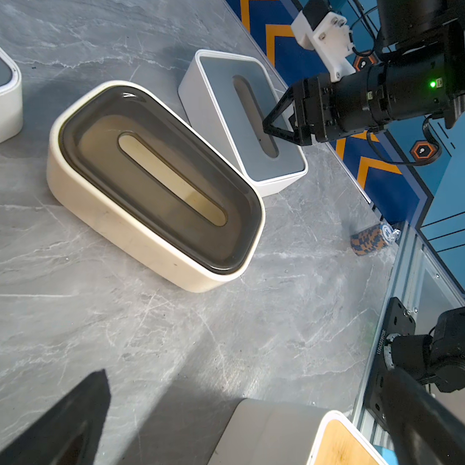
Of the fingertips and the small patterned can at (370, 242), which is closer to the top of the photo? the small patterned can at (370, 242)
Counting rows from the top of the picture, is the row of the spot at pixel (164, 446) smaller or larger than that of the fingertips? larger
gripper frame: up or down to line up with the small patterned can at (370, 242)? down
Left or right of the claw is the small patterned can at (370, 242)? right
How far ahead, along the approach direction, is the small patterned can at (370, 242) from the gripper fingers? 35.4 cm
